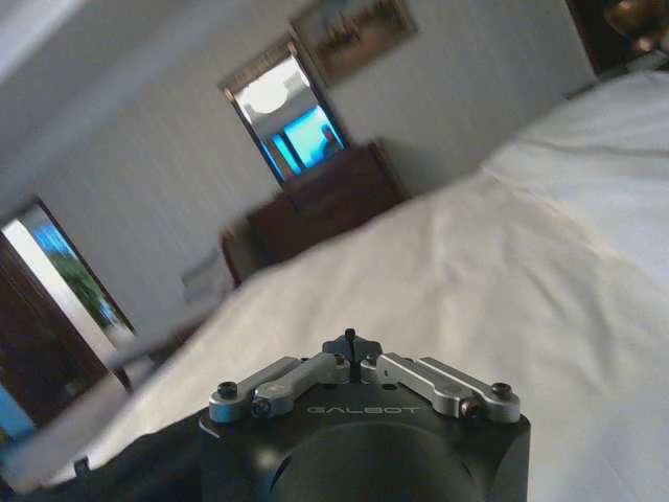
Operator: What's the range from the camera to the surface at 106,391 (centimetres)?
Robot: Depth: 394.3cm.
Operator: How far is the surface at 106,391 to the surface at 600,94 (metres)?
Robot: It's about 4.438m.
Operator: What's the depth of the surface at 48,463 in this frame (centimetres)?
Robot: It's roughly 290.6cm from the lens.
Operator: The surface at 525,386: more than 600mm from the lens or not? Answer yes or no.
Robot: no
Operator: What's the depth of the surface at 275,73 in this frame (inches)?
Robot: It's about 125.4in away.
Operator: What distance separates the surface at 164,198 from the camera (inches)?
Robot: Approximately 146.8in.
